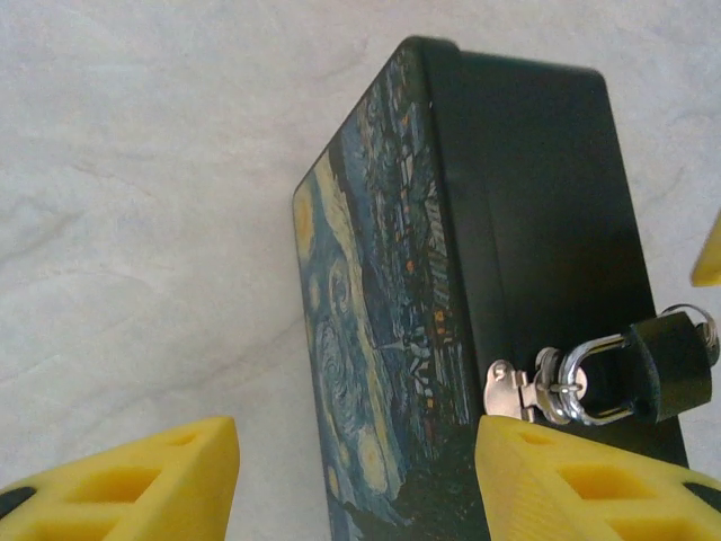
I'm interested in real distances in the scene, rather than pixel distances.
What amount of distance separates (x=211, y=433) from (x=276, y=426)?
0.211 m

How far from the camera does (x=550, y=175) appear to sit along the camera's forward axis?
0.496ft

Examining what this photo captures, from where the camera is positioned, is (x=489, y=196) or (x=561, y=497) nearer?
(x=561, y=497)

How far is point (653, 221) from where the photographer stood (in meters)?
0.419

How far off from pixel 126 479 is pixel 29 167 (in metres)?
0.258

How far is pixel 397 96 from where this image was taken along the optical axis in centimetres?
15.3

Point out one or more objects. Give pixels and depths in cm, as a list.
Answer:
- worktop (135,224): 27.0 cm
- box (528,203): 14.6 cm

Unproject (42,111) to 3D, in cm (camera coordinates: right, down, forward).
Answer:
(-18.7, -9.6, 26.2)

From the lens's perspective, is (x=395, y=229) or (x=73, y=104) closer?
(x=395, y=229)

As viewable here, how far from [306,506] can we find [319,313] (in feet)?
0.409

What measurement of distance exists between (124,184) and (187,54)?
0.330 feet

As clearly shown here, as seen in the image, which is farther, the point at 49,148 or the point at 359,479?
the point at 49,148

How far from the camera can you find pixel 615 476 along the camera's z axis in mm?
69

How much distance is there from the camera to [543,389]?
0.432 feet

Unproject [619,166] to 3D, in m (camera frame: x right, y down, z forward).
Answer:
(0.100, -0.040, 0.165)

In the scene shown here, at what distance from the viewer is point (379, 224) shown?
17.6cm

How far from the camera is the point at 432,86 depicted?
141 mm

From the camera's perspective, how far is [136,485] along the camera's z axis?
0.071 m
